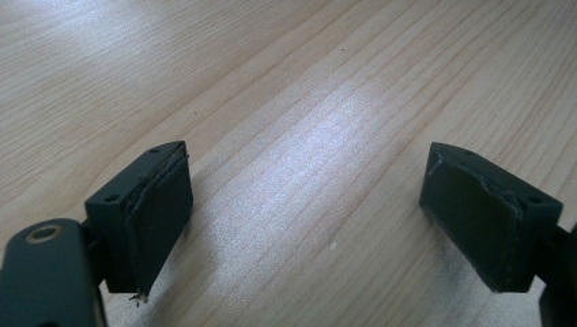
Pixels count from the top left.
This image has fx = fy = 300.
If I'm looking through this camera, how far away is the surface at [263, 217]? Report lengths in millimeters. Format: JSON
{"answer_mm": 101}
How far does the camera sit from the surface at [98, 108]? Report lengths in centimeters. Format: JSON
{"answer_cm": 11.8}
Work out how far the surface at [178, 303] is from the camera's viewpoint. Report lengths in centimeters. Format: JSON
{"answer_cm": 9.0}
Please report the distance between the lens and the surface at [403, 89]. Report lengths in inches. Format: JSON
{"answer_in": 4.9}
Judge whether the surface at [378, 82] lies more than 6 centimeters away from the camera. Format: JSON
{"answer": true}
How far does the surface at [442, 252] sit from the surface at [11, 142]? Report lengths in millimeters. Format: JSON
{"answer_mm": 161}
